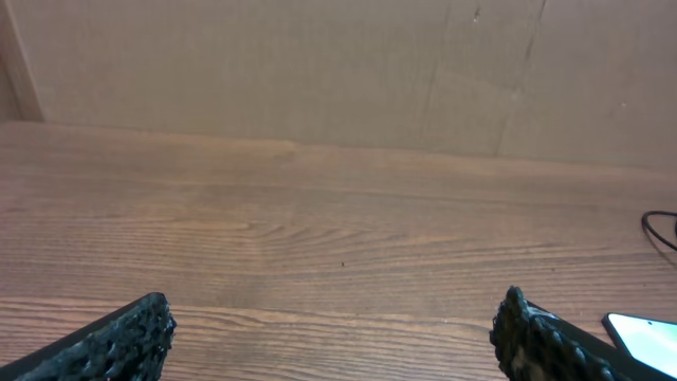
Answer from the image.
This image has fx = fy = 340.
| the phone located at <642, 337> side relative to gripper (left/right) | right |
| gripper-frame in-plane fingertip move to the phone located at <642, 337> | right by 26.3 centimeters / down by 17.1 centimeters |
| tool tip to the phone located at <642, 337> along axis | 13.9 centimeters |
